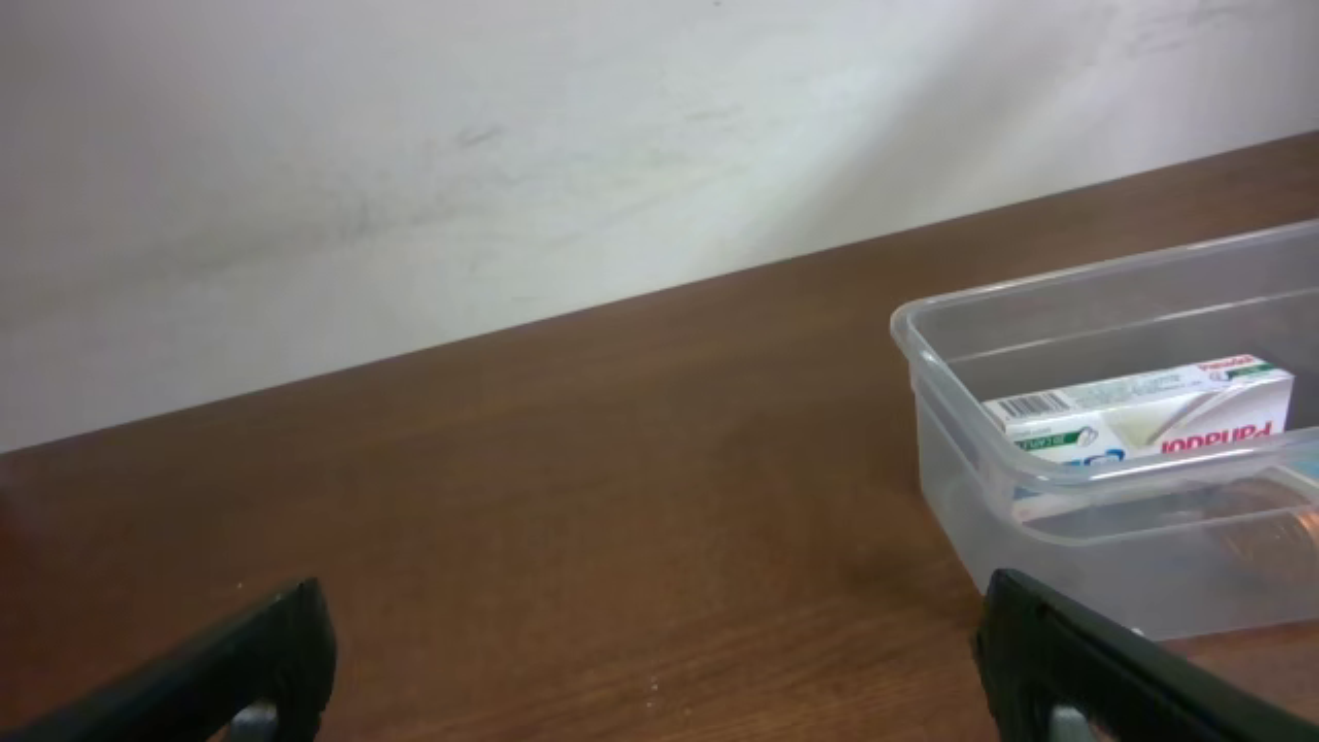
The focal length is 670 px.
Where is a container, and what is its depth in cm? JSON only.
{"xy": [1184, 549], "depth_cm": 21.8}
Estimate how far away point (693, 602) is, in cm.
30.9
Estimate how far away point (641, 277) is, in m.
0.62
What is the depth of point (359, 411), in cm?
53.5
